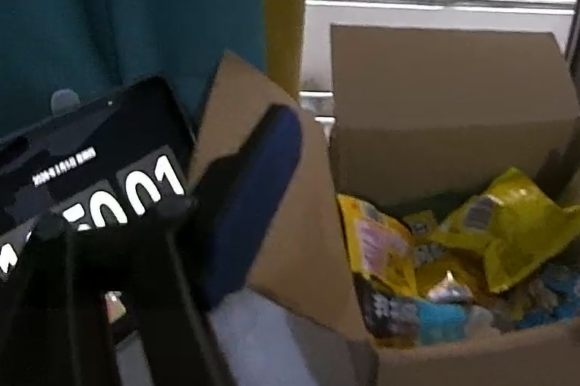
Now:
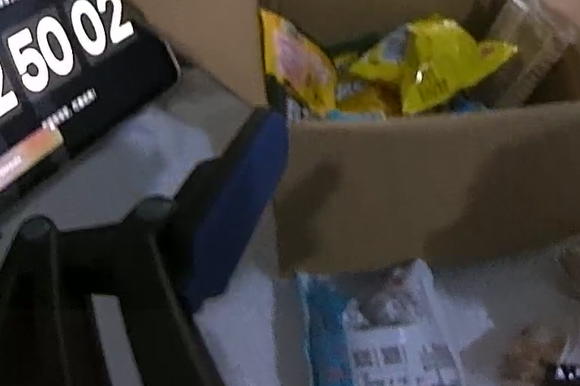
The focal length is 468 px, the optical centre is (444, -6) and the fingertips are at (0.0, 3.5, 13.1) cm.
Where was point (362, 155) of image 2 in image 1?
[466, 375]
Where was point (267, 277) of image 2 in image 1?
out of view
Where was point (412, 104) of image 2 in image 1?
[498, 280]
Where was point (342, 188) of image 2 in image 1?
out of view
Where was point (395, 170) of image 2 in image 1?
[498, 381]
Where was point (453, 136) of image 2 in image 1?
[553, 347]
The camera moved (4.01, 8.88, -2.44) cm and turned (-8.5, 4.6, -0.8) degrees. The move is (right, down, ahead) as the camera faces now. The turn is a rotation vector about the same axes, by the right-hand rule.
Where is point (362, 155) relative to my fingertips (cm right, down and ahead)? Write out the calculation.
Same point in image 1: (466, 375)
Lens distortion: too large to triangulate
Depth by eye ≈ 24.5 cm
Right of the camera ≈ -4.6 cm
Down from the camera ≈ 8.9 cm
From the fingertips = (right, down, depth) − fingertips = (-4.6, 8.9, 24.5) − (0.0, 3.5, 13.1) = (-4.6, 5.4, 11.4) cm
Is that point where the fingertips would close? no
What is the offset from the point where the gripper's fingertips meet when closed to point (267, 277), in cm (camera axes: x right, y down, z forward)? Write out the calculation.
Same point in image 1: out of view, so can't triangulate
Depth by eye ≈ 26.0 cm
Right of the camera ≈ -12.1 cm
Down from the camera ≈ 19.4 cm
From the fingertips = (right, down, depth) − fingertips = (-12.1, 19.4, 26.0) − (0.0, 3.5, 13.1) = (-12.1, 15.9, 12.9) cm
Is that point where the fingertips would close? no
